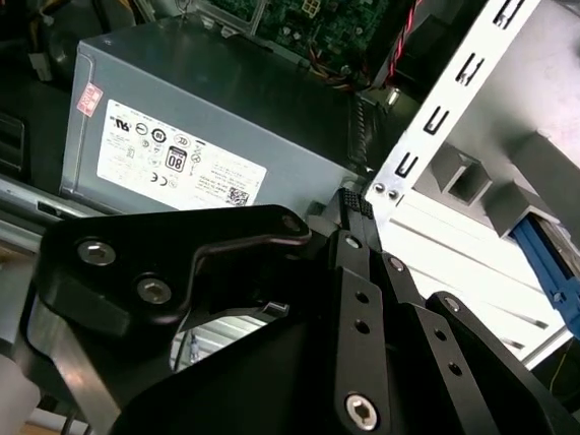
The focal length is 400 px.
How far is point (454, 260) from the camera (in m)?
0.411
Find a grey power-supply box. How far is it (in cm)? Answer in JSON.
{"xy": [190, 117], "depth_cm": 18.3}
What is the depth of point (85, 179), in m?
0.203
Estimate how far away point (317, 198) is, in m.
0.202
